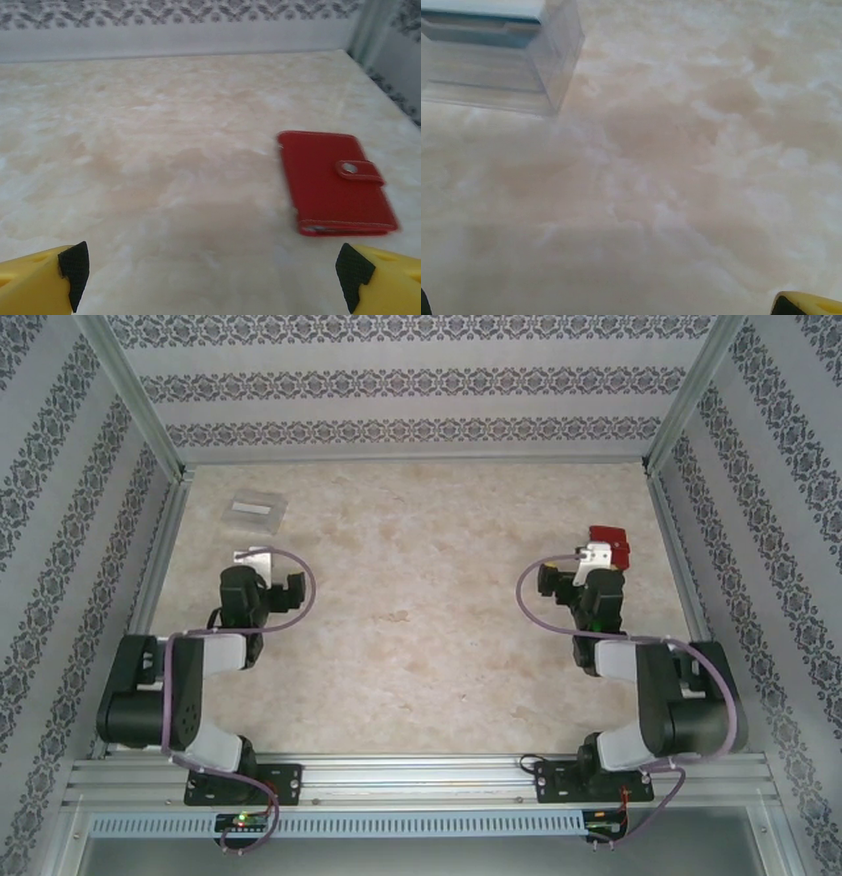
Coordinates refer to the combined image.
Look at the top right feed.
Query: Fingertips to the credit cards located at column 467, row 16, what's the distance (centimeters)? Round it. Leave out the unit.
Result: 18
